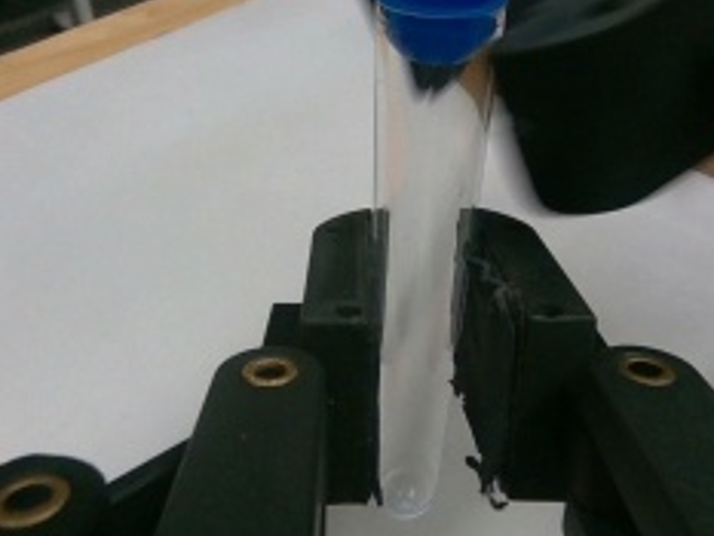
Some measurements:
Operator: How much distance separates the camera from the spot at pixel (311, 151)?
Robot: Around 36.6 centimeters
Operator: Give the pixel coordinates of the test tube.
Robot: (427, 258)
